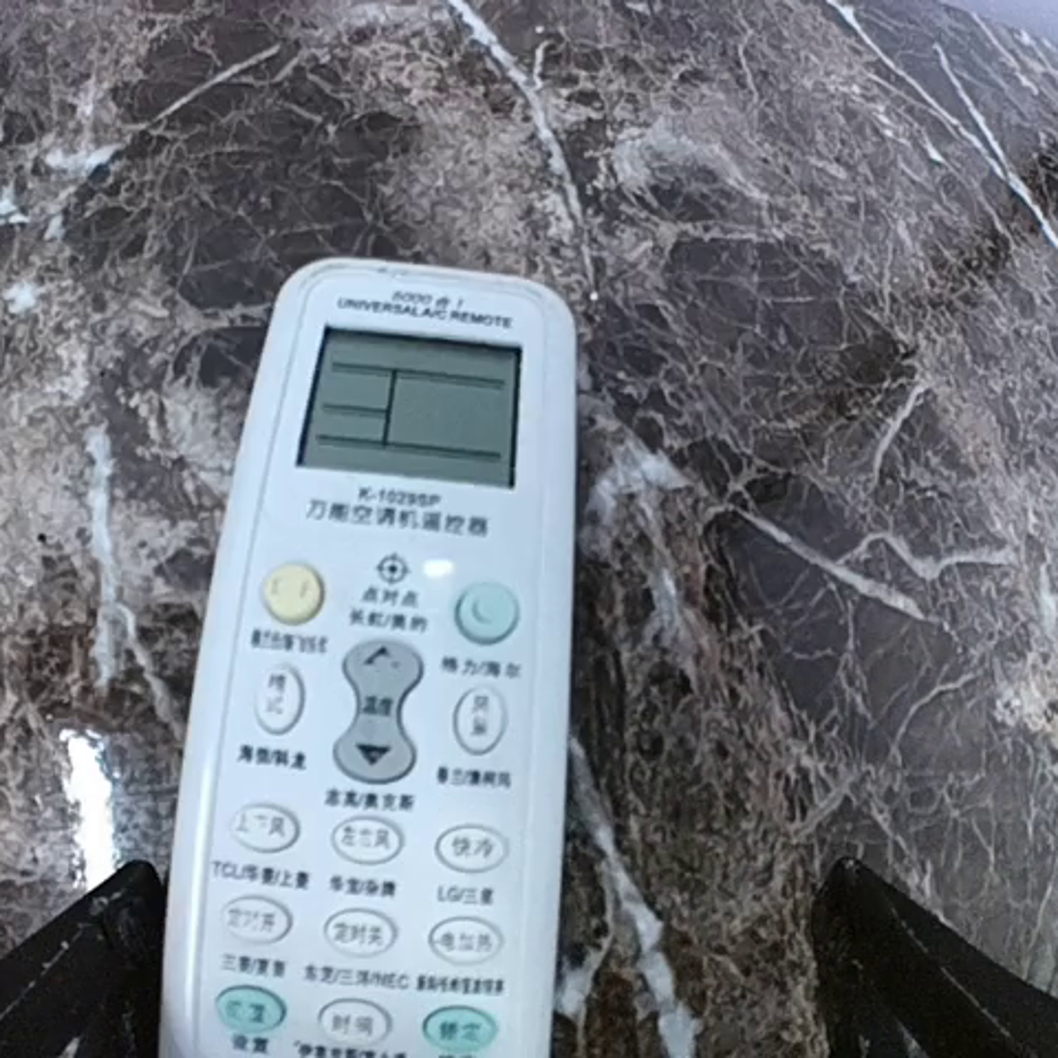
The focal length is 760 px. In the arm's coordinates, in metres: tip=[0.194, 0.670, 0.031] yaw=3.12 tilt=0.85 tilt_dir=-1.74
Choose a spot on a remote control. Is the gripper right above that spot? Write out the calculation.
Remote control: pixel (369, 849)
Spot straight below the gripper: (491, 914)
Gap right in the picture ≈ -0.017 m
Gap up in the picture ≈ 0.010 m
Picture right, in the arm's axes = (cos(yaw), sin(yaw)) = (cos(3.12), sin(3.12)) = (-1.000, 0.022)
Picture up, in the arm's axes = (-sin(yaw), cos(yaw)) = (-0.022, -1.000)
Move = gap right × picture right + gap up × picture up = -0.017 × (-1.000, 0.022) + 0.010 × (-0.022, -1.000) = (0.017, -0.010) m
New position = tip + move = (0.194, 0.670) + (0.017, -0.010) = (0.211, 0.660) m
Distance to move = √(0.017² + (-0.010)²) = 0.01972 m
Lined up (within 0.02 m)? 0.01972 < 0.02, so yes
